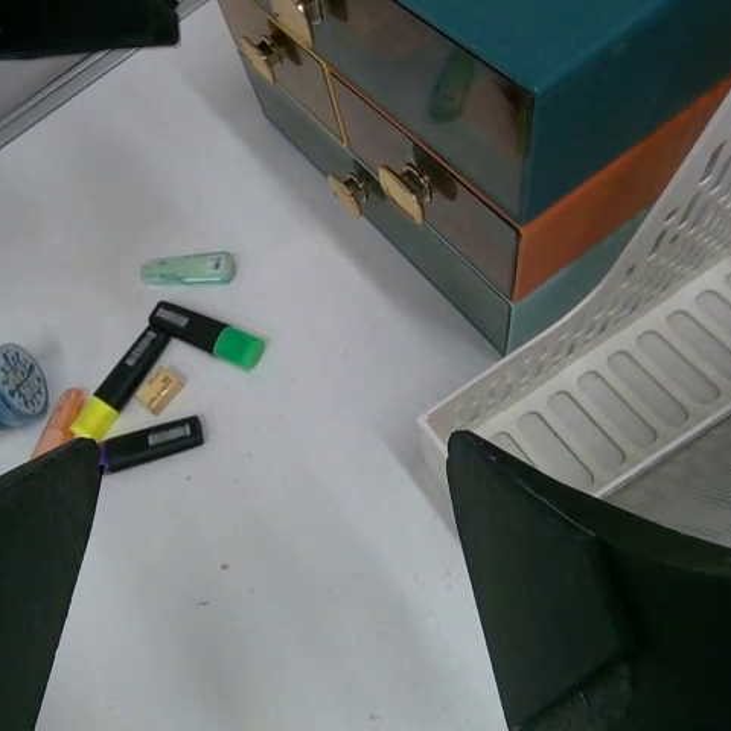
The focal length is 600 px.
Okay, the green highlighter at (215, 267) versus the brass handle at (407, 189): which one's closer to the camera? The brass handle.
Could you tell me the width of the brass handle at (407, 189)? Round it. About 0.02 meters.
